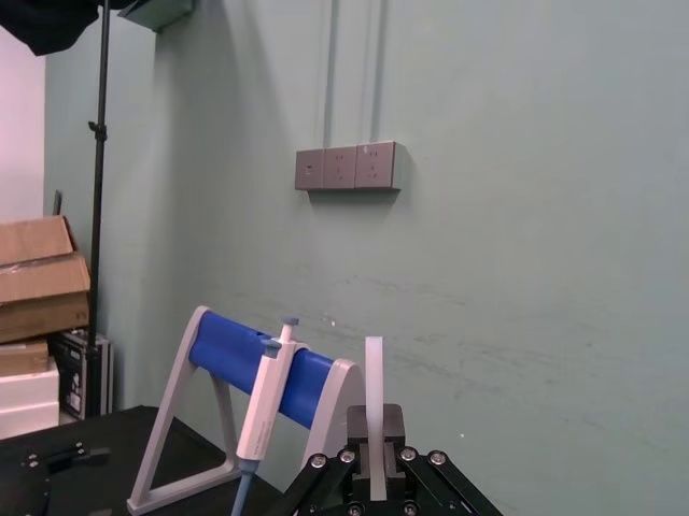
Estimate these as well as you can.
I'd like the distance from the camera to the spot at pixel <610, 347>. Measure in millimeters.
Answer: Around 592mm.
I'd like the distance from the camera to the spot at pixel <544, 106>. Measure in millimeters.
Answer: Around 648mm.
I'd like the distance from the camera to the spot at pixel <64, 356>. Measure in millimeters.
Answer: Around 1619mm.
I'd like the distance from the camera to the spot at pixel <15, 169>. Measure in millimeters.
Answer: Around 2155mm.
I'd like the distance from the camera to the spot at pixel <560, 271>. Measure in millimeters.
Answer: Around 633mm.
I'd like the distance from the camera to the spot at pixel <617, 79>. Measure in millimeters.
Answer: Around 586mm.
